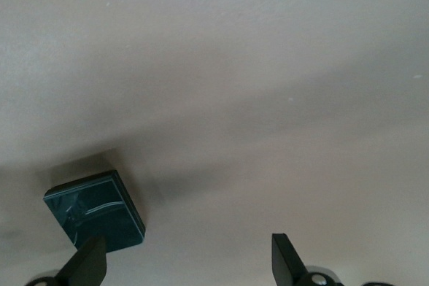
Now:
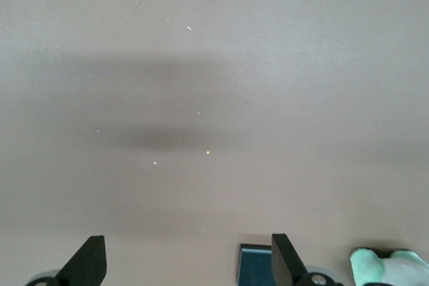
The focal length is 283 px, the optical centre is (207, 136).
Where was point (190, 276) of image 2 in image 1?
[401, 171]
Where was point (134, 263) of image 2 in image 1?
[302, 185]
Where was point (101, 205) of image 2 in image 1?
[218, 106]
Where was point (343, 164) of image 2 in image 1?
out of view
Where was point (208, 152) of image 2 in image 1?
out of view
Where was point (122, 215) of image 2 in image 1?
[260, 110]
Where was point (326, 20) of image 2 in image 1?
out of view
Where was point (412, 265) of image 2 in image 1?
out of view
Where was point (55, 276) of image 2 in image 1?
on the gripper
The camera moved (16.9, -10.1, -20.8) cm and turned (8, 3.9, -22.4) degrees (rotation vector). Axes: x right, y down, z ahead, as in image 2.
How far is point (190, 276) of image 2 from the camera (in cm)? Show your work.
In image 1: (401, 171)
Lens distortion: small
Corrected for the turn = (401, 171) rotated by (-8, -3.9, 22.4) degrees = (347, 278)
Shift in x = 347 - 190 = 157 px
Pixels from centre = 347 - 207 = 140 px
Depth = (focal length * move right - pixels from centre * move ahead) / shift = (283 * 16.9 - 140 * (-20.8)) / 157 = (4782.7 - (-2912)) / 157 = 7694.7 / 157 = 49.0 cm
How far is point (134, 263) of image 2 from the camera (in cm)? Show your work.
In image 1: (302, 185)
Lens distortion: small
Corrected for the turn = (302, 185) rotated by (-8, -3.9, 22.4) degrees = (251, 255)
Shift in x = 251 - 134 = 117 px
Pixels from centre = 251 - 207 = 44 px
Depth = (focal length * move right - pixels from centre * move ahead) / shift = (283 * 16.9 - 44 * (-20.8)) / 117 = (4782.7 - (-915.2)) / 117 = 5697.9 / 117 = 48.7 cm
